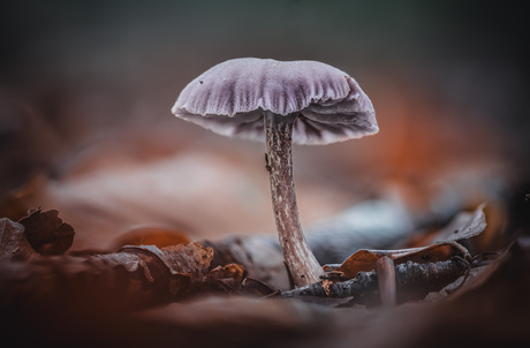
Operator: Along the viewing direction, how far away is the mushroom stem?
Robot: 107 mm
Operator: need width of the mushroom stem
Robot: 5 mm
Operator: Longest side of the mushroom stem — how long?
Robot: 41 mm
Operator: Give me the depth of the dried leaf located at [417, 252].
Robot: 85 mm
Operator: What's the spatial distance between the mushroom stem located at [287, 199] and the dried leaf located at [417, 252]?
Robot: 33 mm
